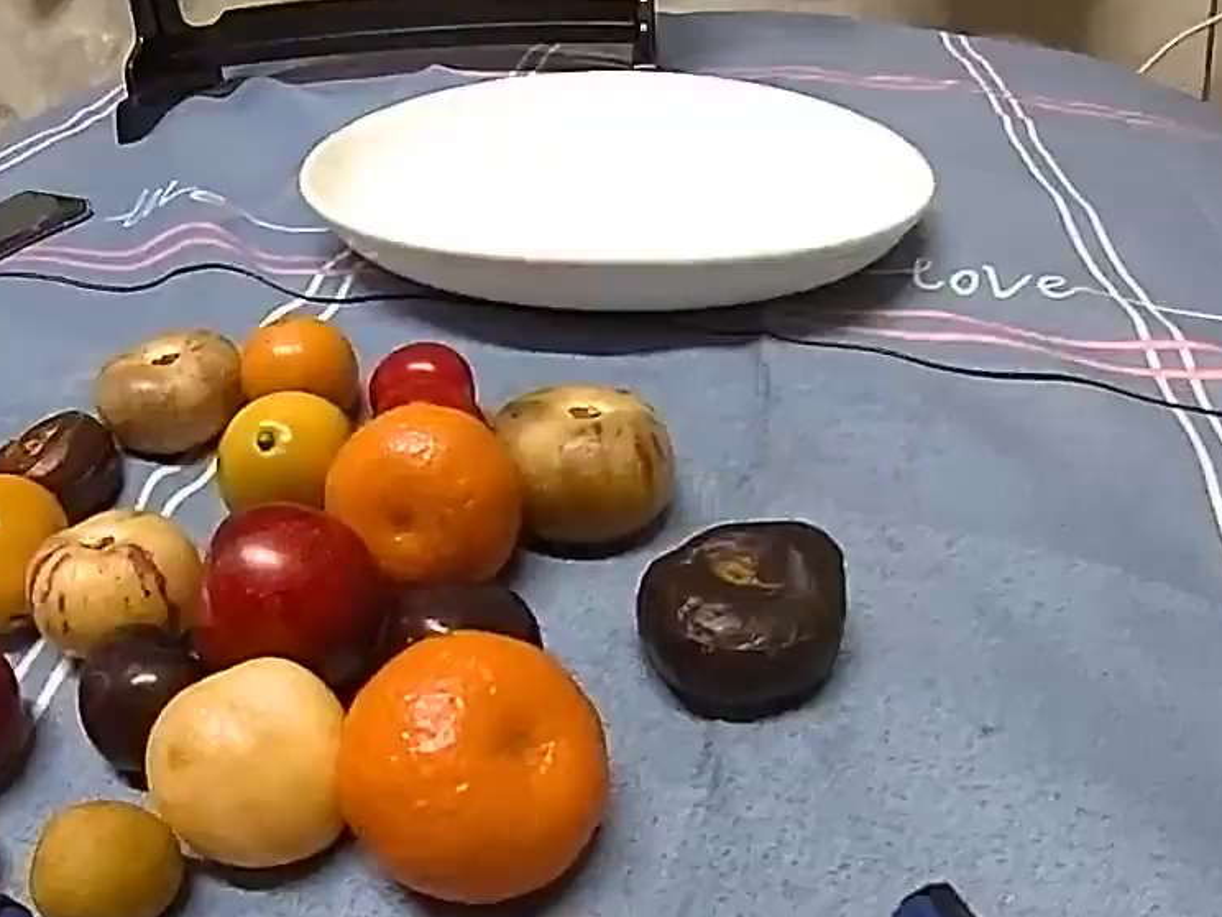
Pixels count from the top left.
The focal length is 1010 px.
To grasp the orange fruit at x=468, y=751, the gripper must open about 44 millimetres.
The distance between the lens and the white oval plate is 420 millimetres.
